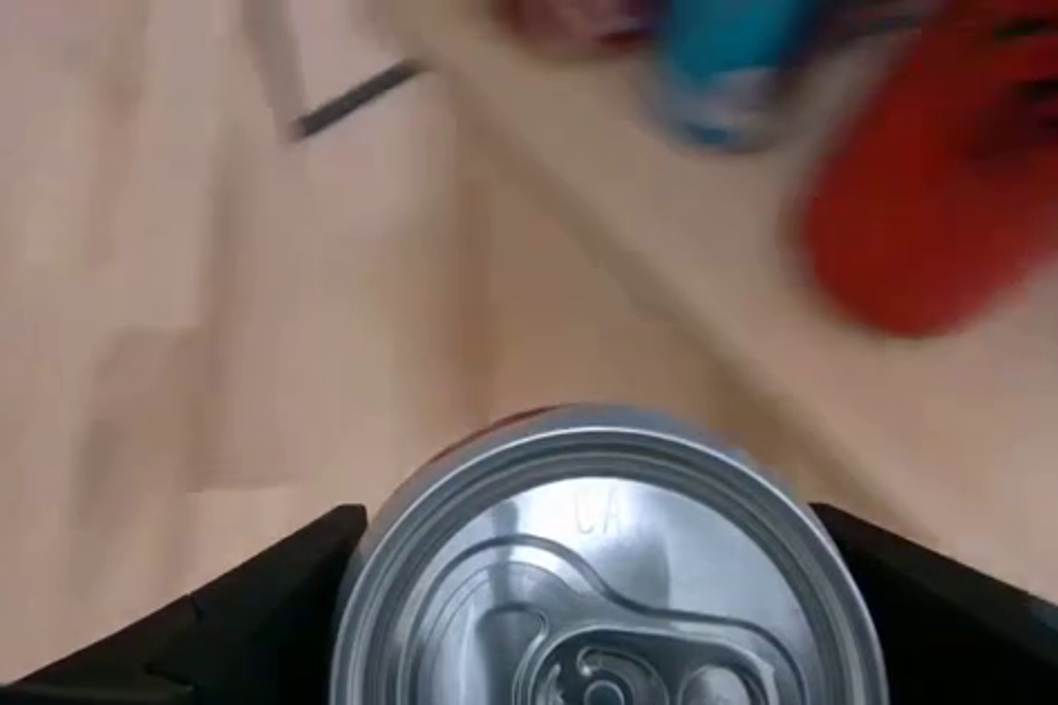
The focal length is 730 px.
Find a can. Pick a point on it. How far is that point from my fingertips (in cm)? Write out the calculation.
Where the fingertips would meet: pixel (596, 531), depth: about 10.9 cm
Can: pixel (605, 645), depth: about 7.7 cm
Forward = object depth - fingertip depth = 7.7 - 10.9 = -3.2 cm
Right of the fingertips: about -0.2 cm
Down from the fingertips: about 0.7 cm
Straight-line distance = sqrt(forward^2 + right^2 + down^2) = sqrt((-3.2)^2 + (-0.2)^2 + 0.7^2) = 3.3 cm
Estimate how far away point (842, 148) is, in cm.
18.8
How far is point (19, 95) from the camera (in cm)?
38.7
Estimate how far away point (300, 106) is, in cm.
39.9
